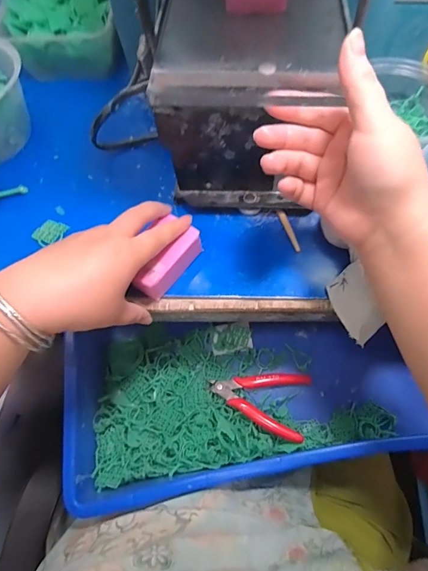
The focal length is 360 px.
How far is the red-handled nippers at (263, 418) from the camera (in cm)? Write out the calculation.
Edges: (210, 383), (310, 383)
Physical size ≈ 11.8 cm
Size in the image = 310 - 210 = 100 px
Depth = focal length * physical size / size in the image = 360 * 11.8 / 100 = 42.5 cm
